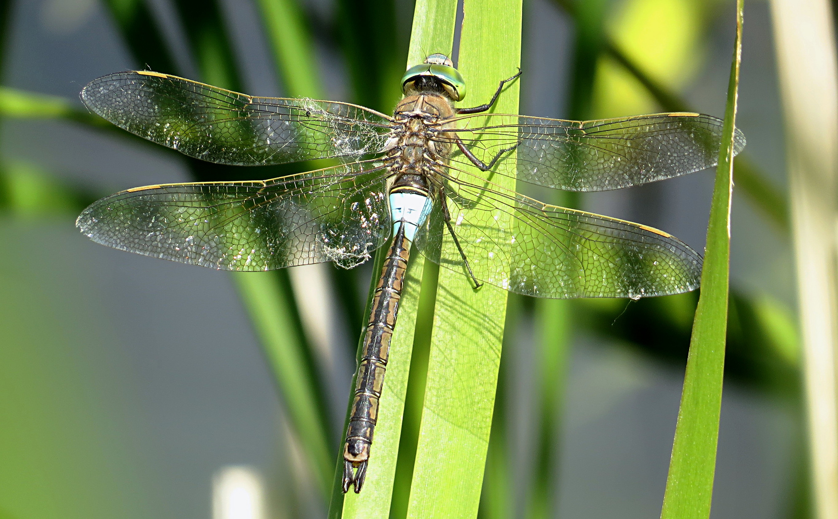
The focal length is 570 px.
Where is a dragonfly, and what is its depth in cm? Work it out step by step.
Position in the image: (398, 194)
Endpoints: (91, 204), (740, 149)
Size in pixels = sqrt((740 - 91)^2 + (204 - 149)^2) = 651 px
Real size: about 9.8 cm
Distance from the camera = focal length * real size / size in pixels = 570 * 9.8 / 651 = 8.6 cm
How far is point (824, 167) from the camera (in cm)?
10.1
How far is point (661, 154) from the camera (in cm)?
8.2
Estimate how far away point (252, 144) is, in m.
0.09
